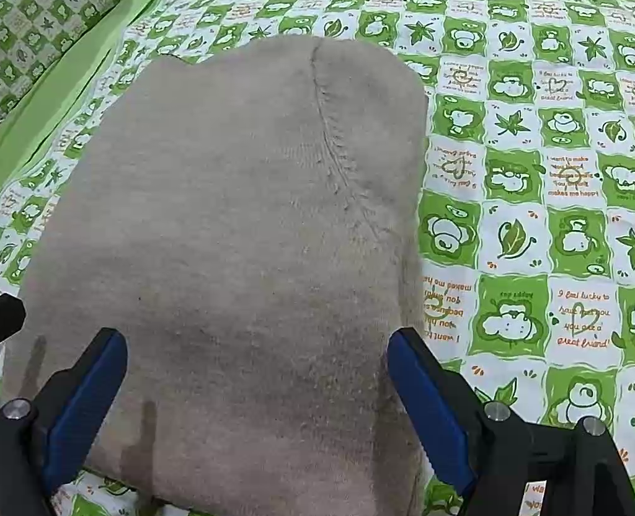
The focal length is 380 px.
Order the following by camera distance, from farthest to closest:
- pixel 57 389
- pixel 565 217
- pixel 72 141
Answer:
pixel 72 141 → pixel 565 217 → pixel 57 389

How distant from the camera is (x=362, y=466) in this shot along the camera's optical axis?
0.431ft

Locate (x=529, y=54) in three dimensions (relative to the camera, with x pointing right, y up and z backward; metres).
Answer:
(0.188, 0.164, -0.251)

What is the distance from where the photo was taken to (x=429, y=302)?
7.50 inches

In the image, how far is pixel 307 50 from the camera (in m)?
0.219

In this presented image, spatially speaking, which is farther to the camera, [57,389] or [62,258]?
[62,258]

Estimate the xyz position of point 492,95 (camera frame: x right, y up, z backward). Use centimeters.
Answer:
(13.8, 11.9, -25.0)

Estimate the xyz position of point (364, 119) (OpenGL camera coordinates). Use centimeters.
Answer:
(2.7, 7.3, -19.3)

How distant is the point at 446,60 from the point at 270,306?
0.835 ft

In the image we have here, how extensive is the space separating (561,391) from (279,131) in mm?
190

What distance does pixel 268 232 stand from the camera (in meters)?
0.161

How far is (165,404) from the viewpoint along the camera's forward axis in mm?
145

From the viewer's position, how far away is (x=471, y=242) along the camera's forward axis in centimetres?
20.1

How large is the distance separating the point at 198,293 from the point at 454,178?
167 mm

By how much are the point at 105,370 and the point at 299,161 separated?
5.08 inches

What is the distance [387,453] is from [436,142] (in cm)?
19.2

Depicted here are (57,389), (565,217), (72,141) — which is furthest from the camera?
(72,141)

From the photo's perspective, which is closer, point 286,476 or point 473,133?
point 286,476

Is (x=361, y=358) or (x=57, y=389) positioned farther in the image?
(x=361, y=358)

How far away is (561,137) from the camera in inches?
8.43

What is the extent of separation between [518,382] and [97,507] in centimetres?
22.3

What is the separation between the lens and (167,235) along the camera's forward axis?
16.6 centimetres

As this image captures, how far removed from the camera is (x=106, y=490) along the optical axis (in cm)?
15.3
